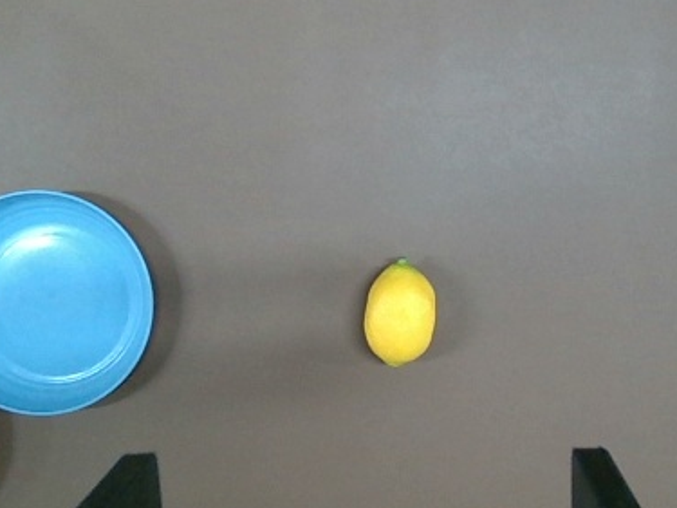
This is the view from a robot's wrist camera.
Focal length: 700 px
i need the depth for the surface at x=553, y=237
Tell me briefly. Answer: Roughly 61.8 centimeters from the viewpoint.
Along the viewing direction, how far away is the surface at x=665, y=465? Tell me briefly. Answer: About 63.1 centimeters from the camera.
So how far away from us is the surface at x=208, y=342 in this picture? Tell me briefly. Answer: Roughly 66.0 centimeters.
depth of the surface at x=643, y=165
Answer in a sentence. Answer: The surface at x=643, y=165 sits about 60.2 centimeters away.
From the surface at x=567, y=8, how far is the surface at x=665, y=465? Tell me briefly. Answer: 42.9 centimeters
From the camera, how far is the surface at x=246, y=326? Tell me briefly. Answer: Roughly 65.5 centimeters.
